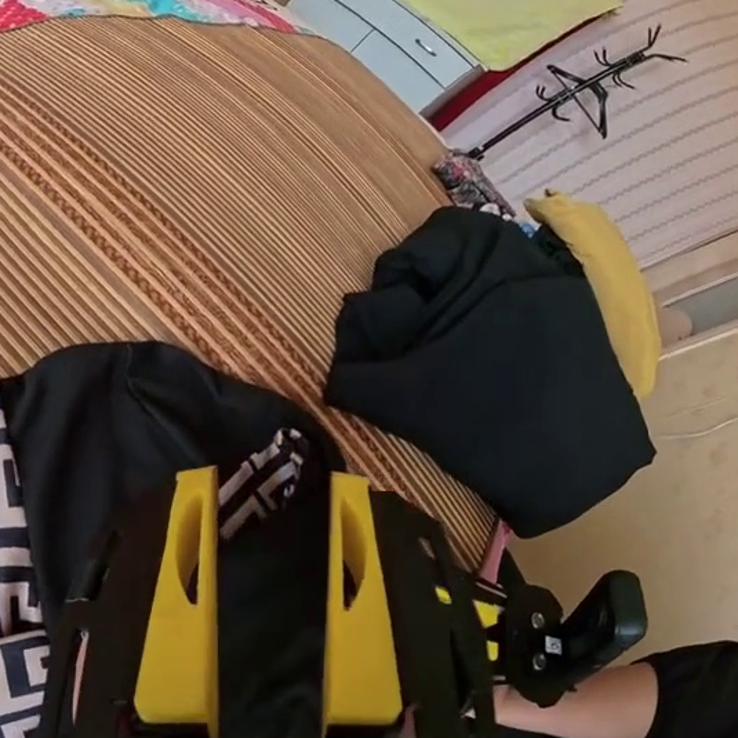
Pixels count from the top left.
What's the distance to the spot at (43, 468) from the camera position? The spot at (43, 468) sits about 178mm away.
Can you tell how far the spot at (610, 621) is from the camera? Approximately 271mm.
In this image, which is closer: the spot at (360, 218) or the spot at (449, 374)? The spot at (449, 374) is closest.
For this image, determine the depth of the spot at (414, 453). Looks like 477mm.
